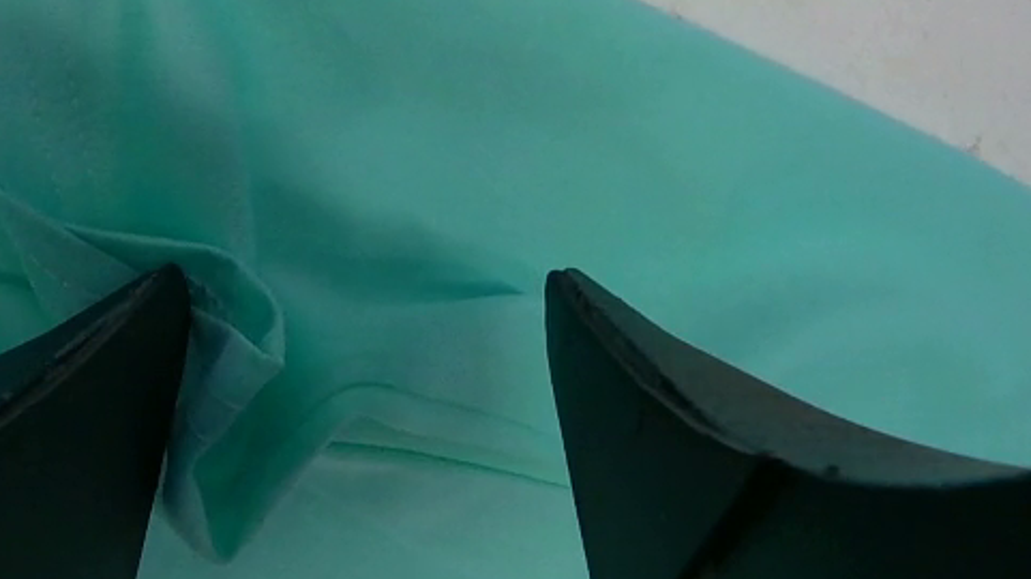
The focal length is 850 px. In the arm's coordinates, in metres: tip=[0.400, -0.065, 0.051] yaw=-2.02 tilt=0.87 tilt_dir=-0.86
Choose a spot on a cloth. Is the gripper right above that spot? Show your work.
Cloth: pixel (136, 43)
Going straight down, the gripper lands at: (303, 249)
Offset right in the picture ≈ -0.035 m
Offset up in the picture ≈ 0.042 m
Picture right, in the arm's axes = (cos(yaw), sin(yaw)) = (cos(-2.02), sin(-2.02)) = (-0.434, -0.901)
Picture up, in the arm's axes = (-sin(yaw), cos(yaw)) = (0.901, -0.434)
Move = offset right × picture right + offset up × picture up = -0.035 × (-0.434, -0.901) + 0.042 × (0.901, -0.434) = (0.053, 0.013) m
New position = tip + move = (0.400, -0.065) + (0.053, 0.013) = (0.453, -0.052) m
Length of the move = √(0.053² + 0.013²) = 0.055 m
Lined up (within 0.02 m)? 0.055 ≥ 0.02, so no
